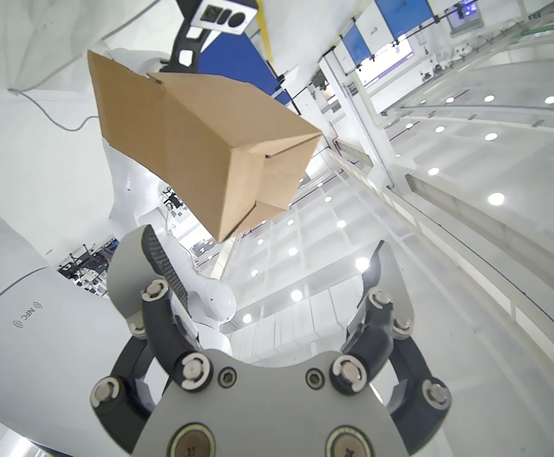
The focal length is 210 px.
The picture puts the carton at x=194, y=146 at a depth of 0.12 m.
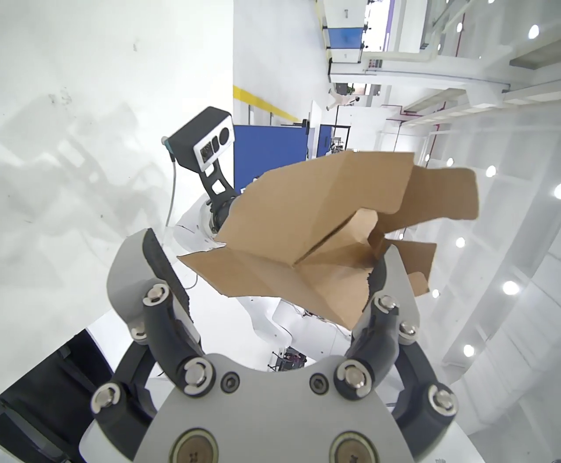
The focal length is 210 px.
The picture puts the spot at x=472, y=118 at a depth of 5.34 m.
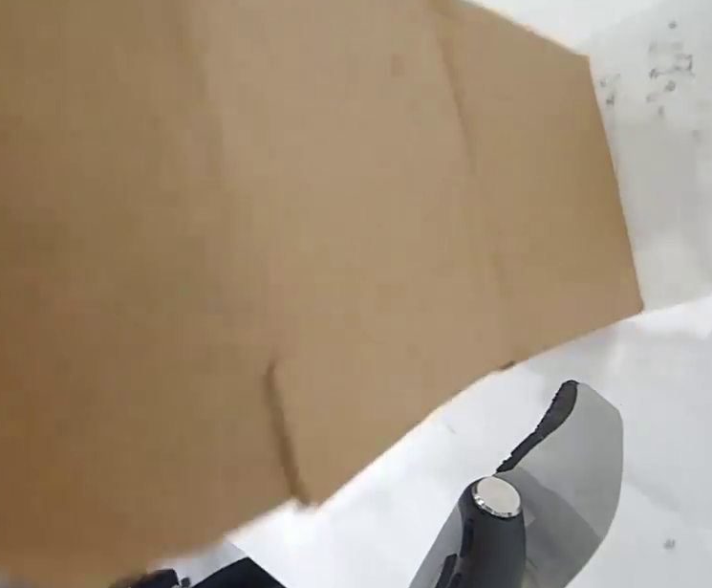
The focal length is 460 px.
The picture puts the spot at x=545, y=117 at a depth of 0.13 m.
